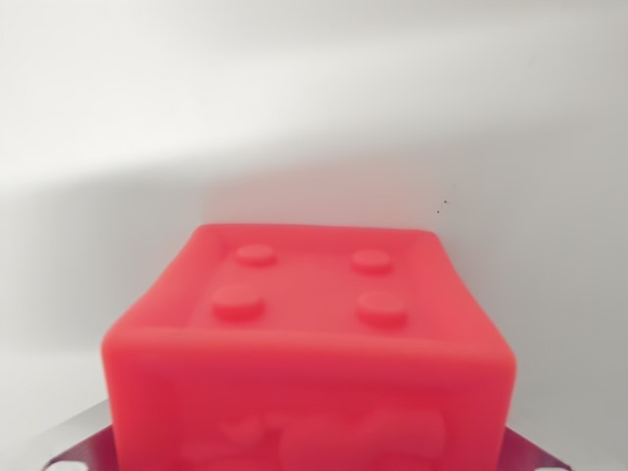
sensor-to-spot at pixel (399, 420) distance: 0.068 m
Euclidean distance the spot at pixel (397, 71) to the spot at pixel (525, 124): 0.030 m
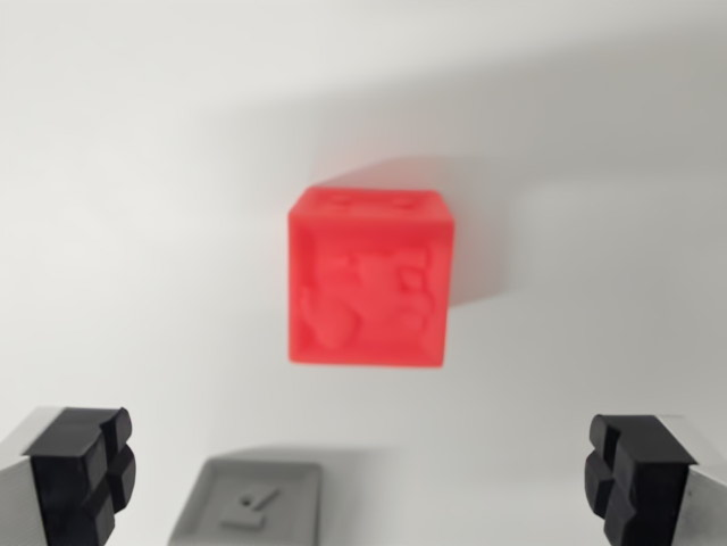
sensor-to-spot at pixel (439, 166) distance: 0.230 m
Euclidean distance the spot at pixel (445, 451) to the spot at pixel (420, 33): 0.181 m
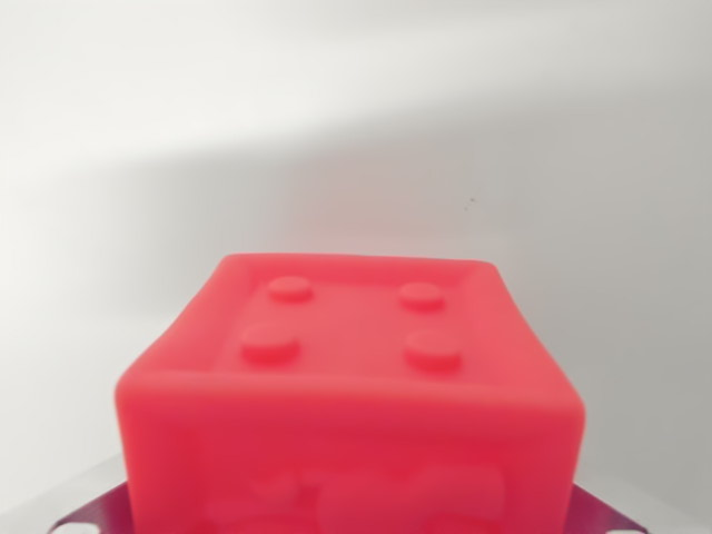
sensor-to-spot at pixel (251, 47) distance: 0.134 m
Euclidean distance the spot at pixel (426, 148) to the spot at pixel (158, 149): 0.067 m
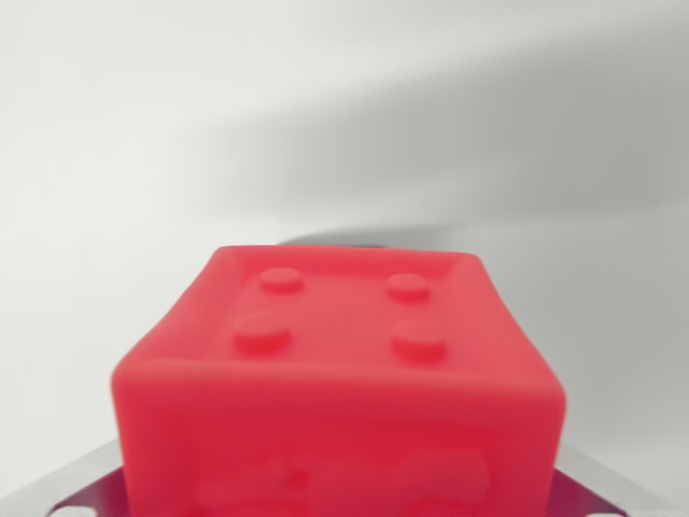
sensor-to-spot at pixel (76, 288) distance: 0.269 m
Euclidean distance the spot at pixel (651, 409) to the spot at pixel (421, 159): 0.180 m
